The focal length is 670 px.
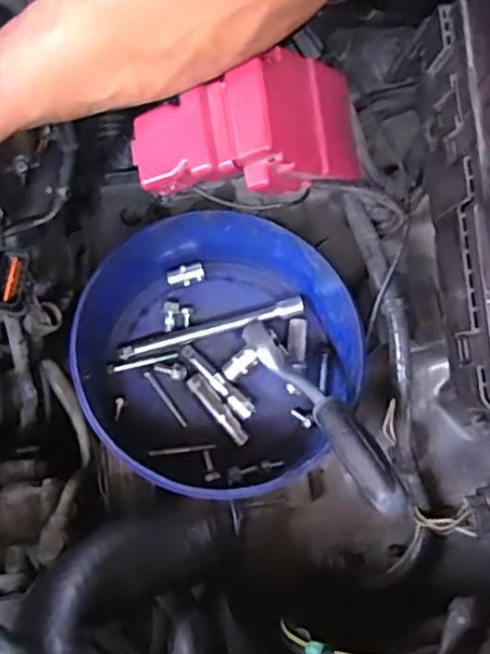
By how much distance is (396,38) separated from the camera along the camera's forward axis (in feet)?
1.80

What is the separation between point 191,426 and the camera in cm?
50.8

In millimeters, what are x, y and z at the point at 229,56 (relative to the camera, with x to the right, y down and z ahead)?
(-9, -147, 365)

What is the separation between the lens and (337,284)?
1.589 ft

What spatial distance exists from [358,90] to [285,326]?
0.20 meters

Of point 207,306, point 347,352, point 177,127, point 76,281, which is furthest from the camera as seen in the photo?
point 76,281

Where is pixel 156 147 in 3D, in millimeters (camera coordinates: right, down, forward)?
(-55, -111, 412)

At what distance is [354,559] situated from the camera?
51.7cm

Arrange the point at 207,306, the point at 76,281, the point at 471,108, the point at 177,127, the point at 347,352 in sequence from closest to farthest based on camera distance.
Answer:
the point at 471,108 → the point at 177,127 → the point at 347,352 → the point at 207,306 → the point at 76,281

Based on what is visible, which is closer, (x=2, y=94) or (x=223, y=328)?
(x=2, y=94)

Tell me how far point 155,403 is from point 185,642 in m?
0.17

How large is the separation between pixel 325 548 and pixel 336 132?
12.18 inches

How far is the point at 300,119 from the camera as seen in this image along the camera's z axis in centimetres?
39.5

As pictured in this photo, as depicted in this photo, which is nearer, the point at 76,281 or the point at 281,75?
the point at 281,75

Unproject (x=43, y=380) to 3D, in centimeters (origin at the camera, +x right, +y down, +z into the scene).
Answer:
(-18.4, 4.9, 60.1)

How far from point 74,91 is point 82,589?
0.29m

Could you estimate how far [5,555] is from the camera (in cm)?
50.3

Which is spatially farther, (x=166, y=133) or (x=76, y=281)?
(x=76, y=281)

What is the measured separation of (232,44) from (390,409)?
26.2 cm

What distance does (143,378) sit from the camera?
1.687ft

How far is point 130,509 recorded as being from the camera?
1.515ft

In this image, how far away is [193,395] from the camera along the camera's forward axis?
51.1 cm

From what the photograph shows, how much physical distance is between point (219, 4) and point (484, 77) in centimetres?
13.9
